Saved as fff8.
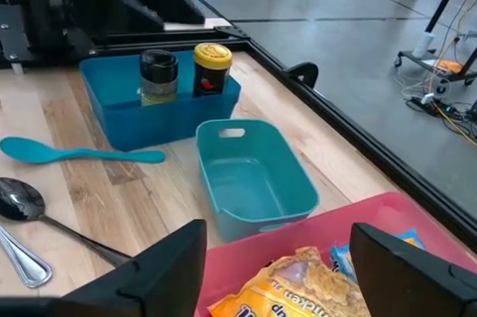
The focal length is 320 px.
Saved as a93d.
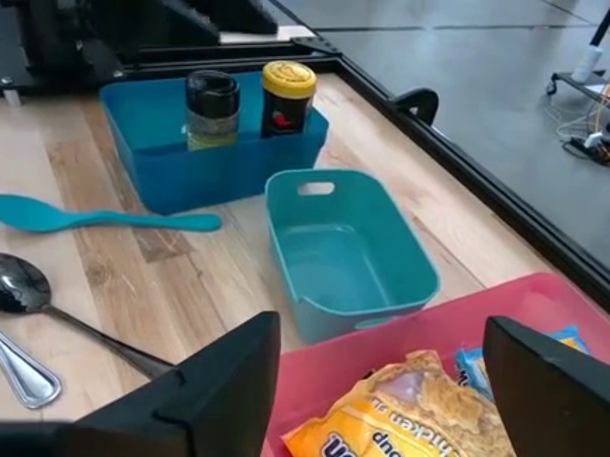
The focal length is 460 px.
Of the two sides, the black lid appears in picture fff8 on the left.
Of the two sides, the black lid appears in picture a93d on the left.
